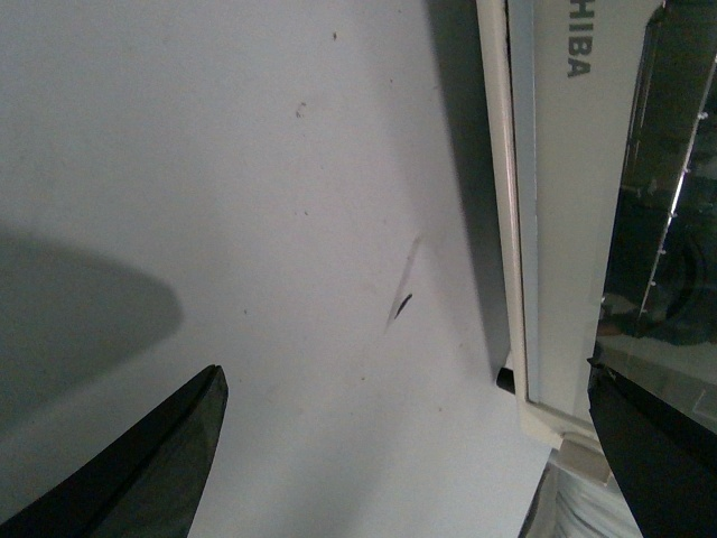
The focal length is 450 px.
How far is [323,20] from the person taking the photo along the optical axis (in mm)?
110

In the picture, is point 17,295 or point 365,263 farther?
point 365,263

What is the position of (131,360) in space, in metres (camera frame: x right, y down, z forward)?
(-0.047, 0.018, 0.092)

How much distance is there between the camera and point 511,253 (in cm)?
18.4

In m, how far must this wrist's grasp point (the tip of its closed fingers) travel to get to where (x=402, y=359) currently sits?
0.09

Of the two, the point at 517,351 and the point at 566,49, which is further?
the point at 517,351

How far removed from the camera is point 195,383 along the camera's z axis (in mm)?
90

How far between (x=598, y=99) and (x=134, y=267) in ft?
0.41

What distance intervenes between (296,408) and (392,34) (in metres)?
0.12

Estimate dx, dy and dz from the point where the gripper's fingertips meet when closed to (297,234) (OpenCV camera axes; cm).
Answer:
(-2.5, -3.2, 1.9)

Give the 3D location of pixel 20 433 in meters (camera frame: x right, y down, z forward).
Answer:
(-0.060, 0.028, 0.079)

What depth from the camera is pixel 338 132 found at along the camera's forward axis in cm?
12.4

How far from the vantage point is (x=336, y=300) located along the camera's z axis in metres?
0.14

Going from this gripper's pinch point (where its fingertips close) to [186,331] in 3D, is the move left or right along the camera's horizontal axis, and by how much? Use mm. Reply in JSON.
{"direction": "left", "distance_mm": 48}

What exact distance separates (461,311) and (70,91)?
0.639 ft

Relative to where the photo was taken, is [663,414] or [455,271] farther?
[455,271]

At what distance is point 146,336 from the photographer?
0.09m

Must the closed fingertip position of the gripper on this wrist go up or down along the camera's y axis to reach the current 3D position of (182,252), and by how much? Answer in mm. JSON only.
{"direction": "up", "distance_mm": 26}

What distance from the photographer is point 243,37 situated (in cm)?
9.5

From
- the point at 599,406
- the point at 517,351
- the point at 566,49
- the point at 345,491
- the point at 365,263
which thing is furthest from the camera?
the point at 517,351

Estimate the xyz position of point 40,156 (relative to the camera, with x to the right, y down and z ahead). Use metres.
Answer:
(-0.051, -0.019, 0.072)

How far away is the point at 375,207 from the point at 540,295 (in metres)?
0.10

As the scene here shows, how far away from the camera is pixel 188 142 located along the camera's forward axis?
91 millimetres

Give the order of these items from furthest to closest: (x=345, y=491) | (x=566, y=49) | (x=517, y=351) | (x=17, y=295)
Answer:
1. (x=517, y=351)
2. (x=345, y=491)
3. (x=566, y=49)
4. (x=17, y=295)

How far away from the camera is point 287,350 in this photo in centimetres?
13.0

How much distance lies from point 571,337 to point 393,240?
10.6 centimetres

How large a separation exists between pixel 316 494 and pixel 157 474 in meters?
0.10
